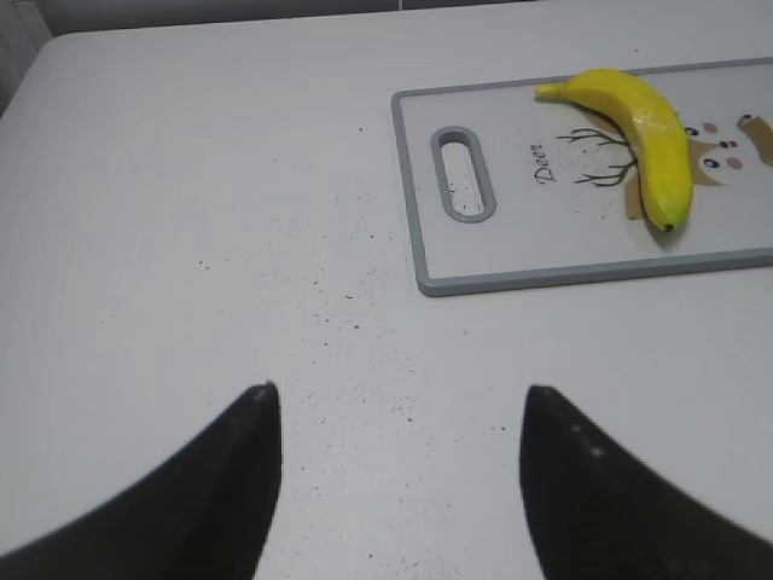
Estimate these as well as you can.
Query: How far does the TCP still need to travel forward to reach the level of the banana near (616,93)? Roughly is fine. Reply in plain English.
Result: Roughly 16 inches ahead of the tips.
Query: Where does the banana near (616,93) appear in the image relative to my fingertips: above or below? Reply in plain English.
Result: In the image, the banana near (616,93) is above the fingertips.
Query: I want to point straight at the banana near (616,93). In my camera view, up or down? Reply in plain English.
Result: Direction: up.
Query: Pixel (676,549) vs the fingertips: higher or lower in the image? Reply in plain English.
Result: Pixel (676,549) is lower in the image.
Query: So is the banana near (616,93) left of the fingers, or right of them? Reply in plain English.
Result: Going by the photo, right.
